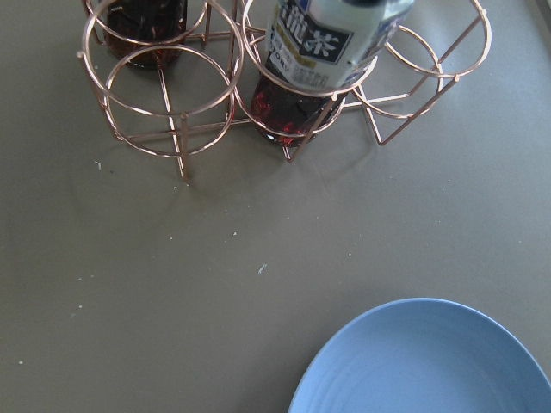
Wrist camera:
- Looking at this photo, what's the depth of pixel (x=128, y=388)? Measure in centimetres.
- About 27.7 centimetres.
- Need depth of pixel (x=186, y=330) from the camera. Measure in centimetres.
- About 29.5 centimetres.
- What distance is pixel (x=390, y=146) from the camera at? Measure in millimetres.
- About 370 millimetres.
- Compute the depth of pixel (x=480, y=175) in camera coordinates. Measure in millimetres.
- About 382 millimetres.
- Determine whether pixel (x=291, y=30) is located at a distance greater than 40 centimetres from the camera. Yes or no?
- No.
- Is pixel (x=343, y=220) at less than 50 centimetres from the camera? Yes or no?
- Yes.
